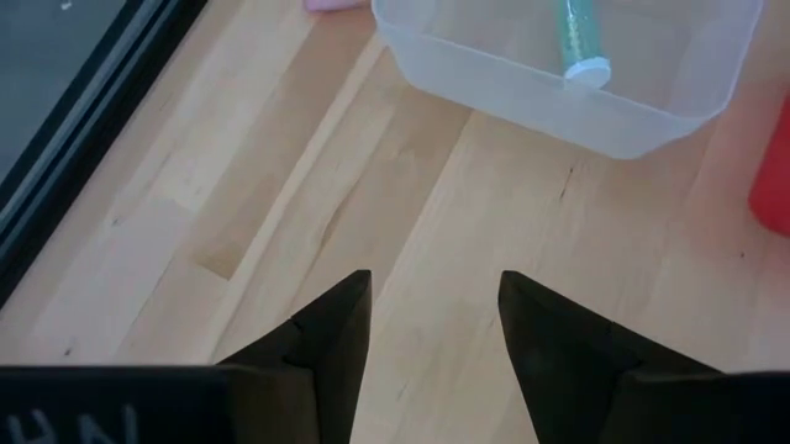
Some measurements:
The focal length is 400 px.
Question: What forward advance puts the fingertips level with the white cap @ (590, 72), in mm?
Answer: 157mm

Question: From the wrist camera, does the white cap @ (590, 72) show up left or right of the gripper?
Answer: right

